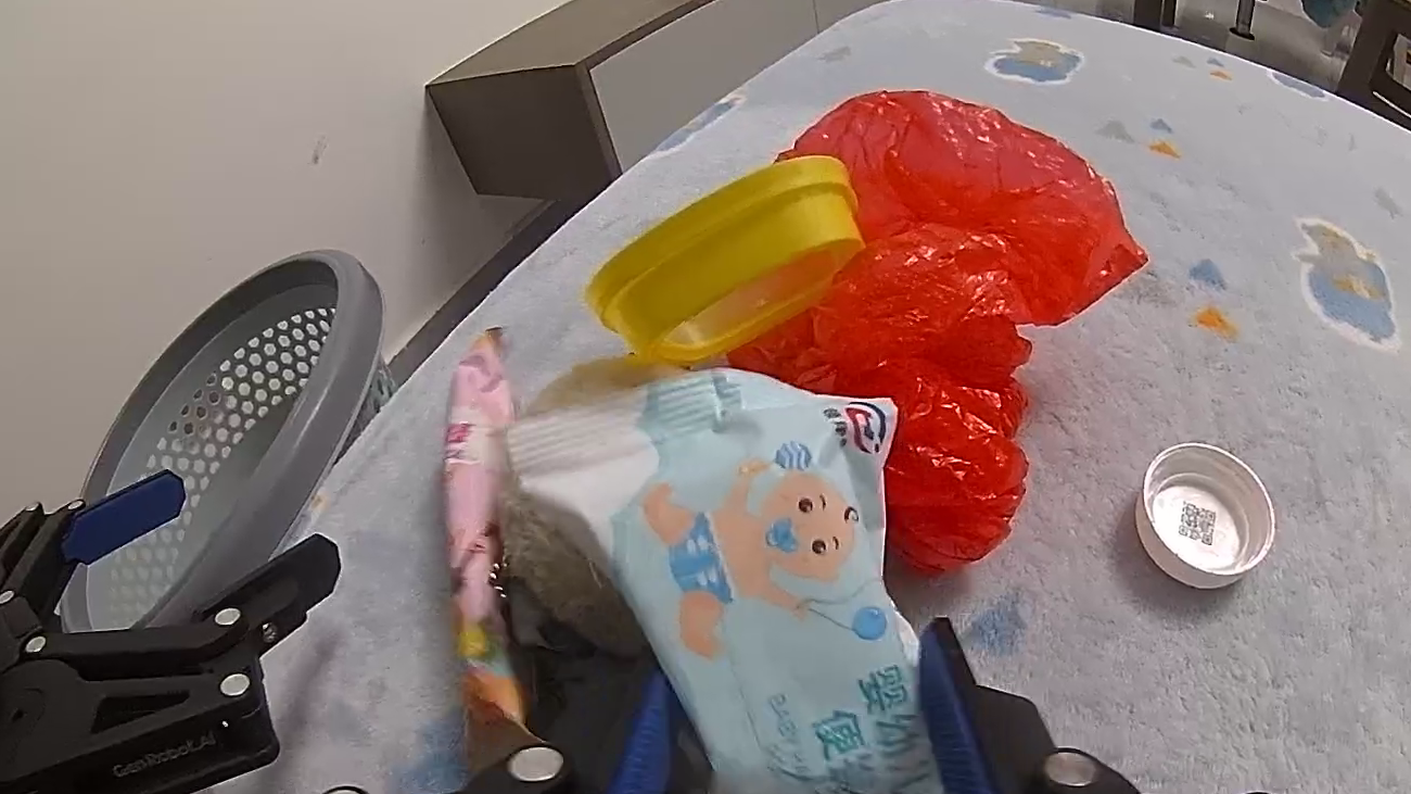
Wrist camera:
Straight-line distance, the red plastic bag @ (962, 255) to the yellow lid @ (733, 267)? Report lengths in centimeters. 4.9
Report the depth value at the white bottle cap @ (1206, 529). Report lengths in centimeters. 16.1
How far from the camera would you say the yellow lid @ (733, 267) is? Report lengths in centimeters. 13.3
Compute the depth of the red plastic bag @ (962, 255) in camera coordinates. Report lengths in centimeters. 13.6
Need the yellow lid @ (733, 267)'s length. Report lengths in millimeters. 62
